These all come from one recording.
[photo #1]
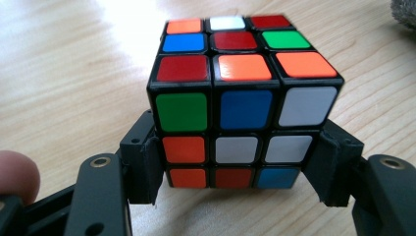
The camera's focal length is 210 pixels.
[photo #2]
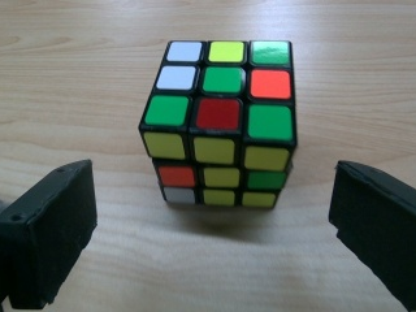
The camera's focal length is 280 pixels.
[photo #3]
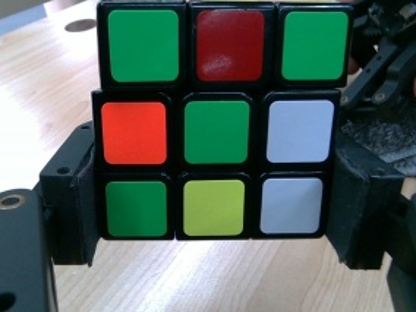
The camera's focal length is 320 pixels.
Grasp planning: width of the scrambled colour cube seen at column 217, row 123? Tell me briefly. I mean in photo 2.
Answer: I'd say 58 millimetres.
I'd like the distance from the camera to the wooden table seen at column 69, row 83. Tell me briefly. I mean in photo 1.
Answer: Around 156 millimetres.
